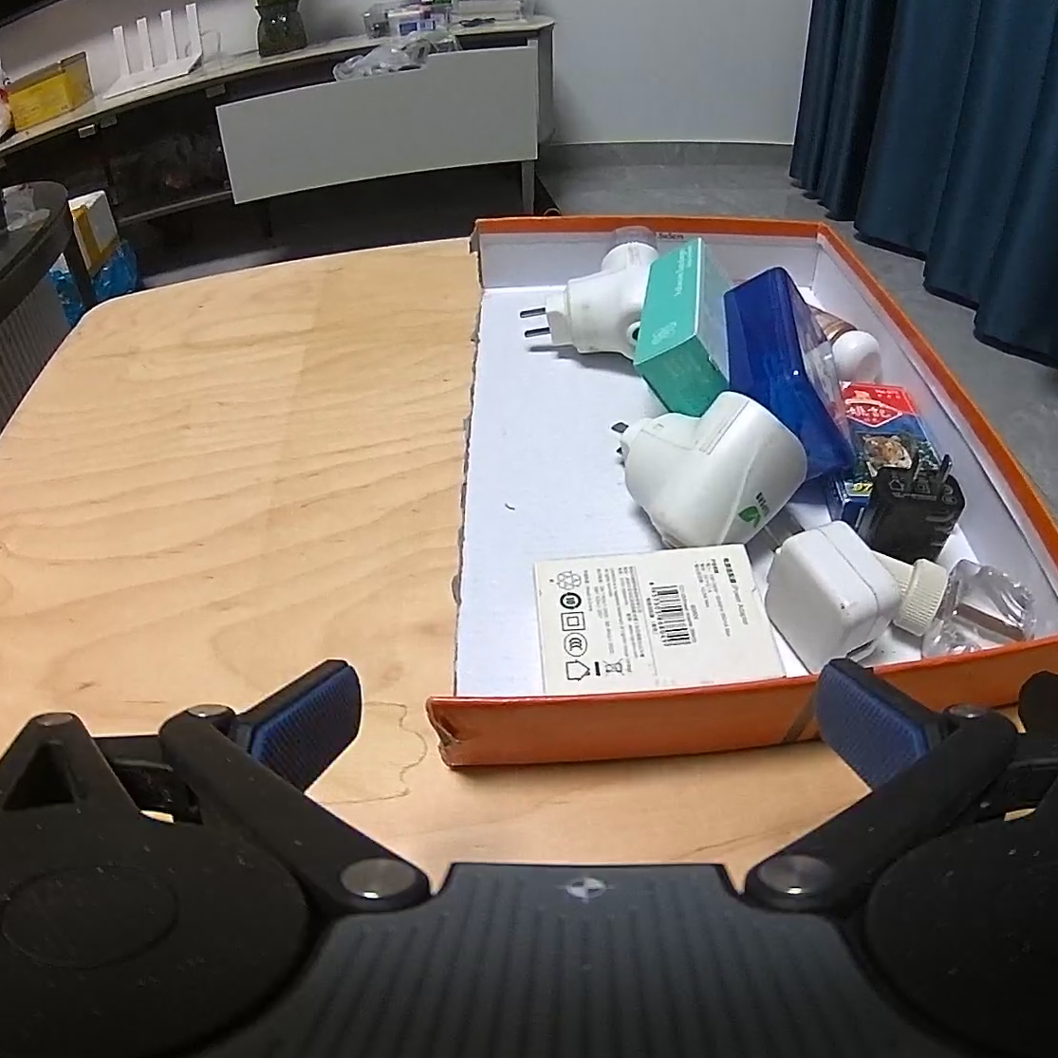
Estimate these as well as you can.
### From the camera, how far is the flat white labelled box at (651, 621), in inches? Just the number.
9.0

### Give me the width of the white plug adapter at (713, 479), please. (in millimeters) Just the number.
68

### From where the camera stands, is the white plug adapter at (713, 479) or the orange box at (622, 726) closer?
orange box

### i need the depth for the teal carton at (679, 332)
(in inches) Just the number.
11.0

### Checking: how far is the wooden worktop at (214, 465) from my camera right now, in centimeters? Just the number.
32.6

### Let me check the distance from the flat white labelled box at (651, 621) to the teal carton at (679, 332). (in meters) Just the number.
0.120

